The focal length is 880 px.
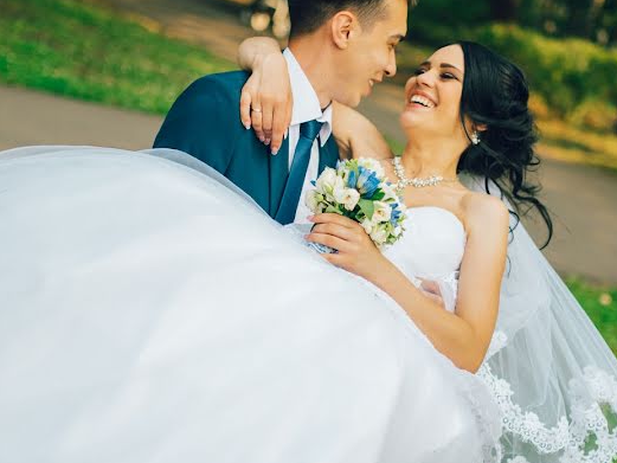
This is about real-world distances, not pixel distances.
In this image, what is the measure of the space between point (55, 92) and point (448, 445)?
8.63m

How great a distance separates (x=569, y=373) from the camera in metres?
3.53

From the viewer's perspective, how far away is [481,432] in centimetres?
264

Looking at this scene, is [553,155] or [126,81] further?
[553,155]

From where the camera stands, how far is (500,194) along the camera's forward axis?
13.0 ft

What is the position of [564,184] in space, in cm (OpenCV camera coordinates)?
(388, -72, 1310)

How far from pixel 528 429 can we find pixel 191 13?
63.5ft

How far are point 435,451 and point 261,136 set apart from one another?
1.32 meters

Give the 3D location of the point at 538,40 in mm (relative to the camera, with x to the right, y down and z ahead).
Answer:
(5050, -4191, 19010)

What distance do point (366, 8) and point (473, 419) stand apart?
1663 mm

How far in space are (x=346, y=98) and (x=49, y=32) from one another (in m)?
11.1

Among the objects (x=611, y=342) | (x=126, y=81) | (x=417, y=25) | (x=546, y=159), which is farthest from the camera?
(x=417, y=25)

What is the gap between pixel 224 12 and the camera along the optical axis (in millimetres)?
23030

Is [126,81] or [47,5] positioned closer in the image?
[126,81]

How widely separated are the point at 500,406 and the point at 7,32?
36.6 feet

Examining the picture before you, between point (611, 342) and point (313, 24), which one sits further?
point (611, 342)

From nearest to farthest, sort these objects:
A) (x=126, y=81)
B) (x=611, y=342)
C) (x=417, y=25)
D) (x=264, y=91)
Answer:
(x=264, y=91)
(x=611, y=342)
(x=126, y=81)
(x=417, y=25)

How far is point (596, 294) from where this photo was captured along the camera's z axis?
8230mm

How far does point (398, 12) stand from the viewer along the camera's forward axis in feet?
11.4

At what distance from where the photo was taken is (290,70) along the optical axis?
346 centimetres

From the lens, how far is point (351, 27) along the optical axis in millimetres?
3399

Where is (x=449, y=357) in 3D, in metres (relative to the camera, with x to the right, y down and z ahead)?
(0.48, 0.43, 2.97)

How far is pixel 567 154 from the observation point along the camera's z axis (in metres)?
15.7
